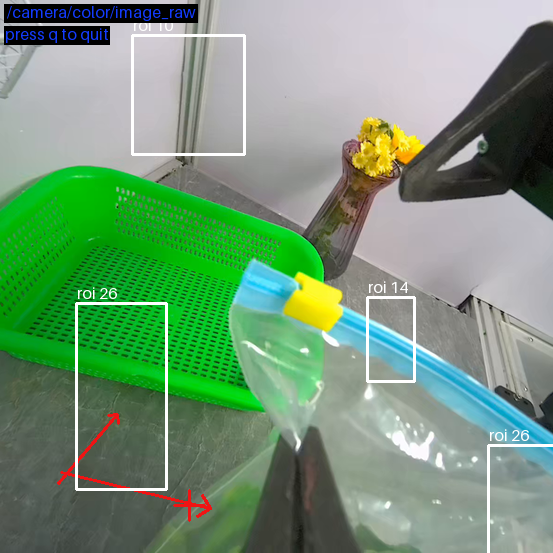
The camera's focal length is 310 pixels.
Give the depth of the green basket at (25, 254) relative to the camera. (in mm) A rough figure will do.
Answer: 355 millimeters
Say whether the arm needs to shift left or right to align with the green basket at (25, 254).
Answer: left
